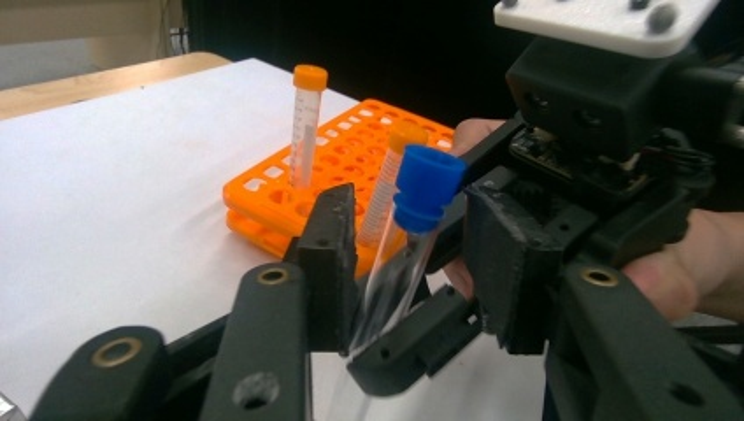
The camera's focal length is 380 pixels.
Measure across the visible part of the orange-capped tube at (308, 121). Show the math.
Physical span ~ 8.3 cm
Edge pixels: (306, 187), (311, 66)
Apparent span = sqrt((311 - 306)**2 + (187 - 66)**2) = 121 px
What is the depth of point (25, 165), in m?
0.304
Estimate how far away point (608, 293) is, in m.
0.064
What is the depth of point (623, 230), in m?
0.114
